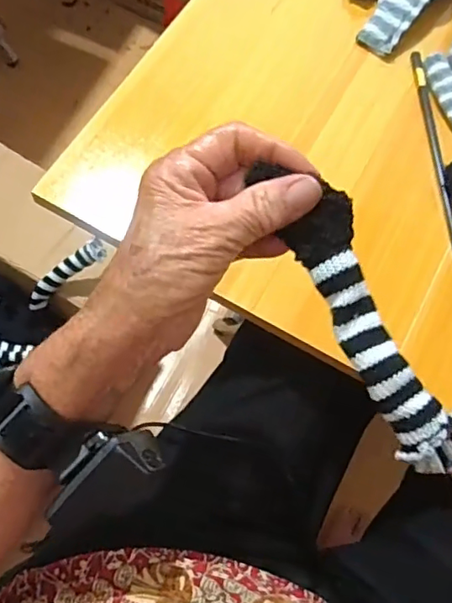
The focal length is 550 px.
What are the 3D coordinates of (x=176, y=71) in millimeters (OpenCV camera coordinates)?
(-42, -193, 480)

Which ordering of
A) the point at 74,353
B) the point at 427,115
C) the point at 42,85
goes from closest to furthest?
the point at 74,353 < the point at 427,115 < the point at 42,85

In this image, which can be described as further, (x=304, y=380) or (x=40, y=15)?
(x=40, y=15)

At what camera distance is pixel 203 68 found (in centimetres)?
48.5

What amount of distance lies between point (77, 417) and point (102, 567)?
0.133 meters

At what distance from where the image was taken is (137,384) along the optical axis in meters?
0.290

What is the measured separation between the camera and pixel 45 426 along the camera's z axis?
26.7 cm

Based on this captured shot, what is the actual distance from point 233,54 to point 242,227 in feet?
0.975

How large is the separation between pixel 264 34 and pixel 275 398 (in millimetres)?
325

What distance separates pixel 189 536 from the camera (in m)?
0.394

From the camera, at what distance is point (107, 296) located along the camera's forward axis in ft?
0.845

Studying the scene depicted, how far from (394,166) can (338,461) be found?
0.824 feet

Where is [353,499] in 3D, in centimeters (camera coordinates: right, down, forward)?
(10.8, 16.9, 46.3)

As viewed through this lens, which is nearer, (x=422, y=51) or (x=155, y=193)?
(x=155, y=193)

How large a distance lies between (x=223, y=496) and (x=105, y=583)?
0.106 meters

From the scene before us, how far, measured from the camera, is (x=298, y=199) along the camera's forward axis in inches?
10.51

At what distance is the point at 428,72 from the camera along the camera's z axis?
0.499m

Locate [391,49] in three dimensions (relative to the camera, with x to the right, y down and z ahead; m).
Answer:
(0.146, -0.221, 0.507)

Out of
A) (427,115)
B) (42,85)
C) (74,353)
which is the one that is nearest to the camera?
(74,353)

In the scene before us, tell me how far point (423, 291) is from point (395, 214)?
7.0cm

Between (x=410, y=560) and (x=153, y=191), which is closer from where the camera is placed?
(x=153, y=191)

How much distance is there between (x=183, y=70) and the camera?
481 millimetres

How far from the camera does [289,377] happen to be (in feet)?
1.365
